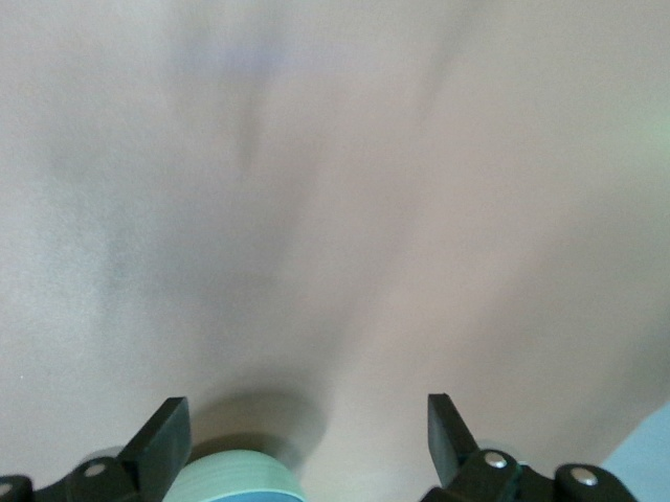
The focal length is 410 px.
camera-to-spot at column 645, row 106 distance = 28.2 centimeters
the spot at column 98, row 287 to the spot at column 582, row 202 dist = 34.2 centimeters
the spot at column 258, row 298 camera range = 26.8 centimeters
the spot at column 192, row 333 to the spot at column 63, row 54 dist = 16.9 centimeters
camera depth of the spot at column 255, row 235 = 24.3 centimeters
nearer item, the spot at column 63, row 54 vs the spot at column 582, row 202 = the spot at column 63, row 54
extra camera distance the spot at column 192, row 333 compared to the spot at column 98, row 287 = 3.6 centimeters
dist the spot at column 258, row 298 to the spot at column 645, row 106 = 30.1 centimeters
